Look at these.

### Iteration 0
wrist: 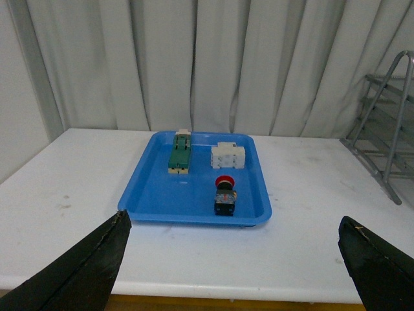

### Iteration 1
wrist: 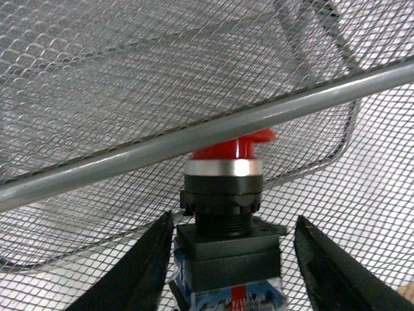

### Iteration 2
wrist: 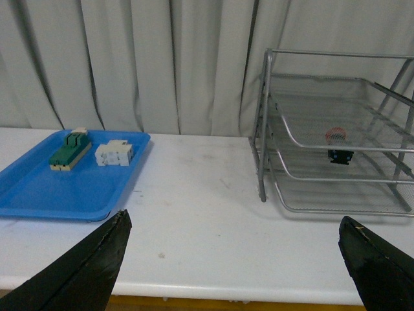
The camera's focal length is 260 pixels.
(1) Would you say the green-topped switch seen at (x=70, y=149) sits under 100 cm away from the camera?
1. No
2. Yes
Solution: 2.
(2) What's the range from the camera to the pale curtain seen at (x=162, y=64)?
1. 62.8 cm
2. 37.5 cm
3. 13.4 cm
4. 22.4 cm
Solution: 1.
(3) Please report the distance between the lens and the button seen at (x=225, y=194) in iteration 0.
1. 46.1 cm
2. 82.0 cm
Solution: 1.
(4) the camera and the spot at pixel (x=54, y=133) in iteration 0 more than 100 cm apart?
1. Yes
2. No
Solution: 2.
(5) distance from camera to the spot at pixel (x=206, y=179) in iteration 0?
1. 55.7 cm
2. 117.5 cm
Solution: 1.
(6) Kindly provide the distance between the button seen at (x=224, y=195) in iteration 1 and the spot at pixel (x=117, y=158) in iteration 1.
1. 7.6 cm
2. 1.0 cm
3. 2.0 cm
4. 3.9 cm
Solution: 4.
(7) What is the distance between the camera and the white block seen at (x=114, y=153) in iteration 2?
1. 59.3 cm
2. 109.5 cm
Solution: 1.
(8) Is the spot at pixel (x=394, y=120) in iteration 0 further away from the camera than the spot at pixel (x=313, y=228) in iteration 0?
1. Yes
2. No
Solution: 1.
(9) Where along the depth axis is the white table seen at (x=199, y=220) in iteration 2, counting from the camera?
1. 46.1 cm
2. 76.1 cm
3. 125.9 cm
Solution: 1.
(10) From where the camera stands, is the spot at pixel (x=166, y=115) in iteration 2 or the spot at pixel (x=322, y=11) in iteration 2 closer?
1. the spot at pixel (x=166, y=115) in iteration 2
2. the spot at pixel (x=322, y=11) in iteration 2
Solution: 2.
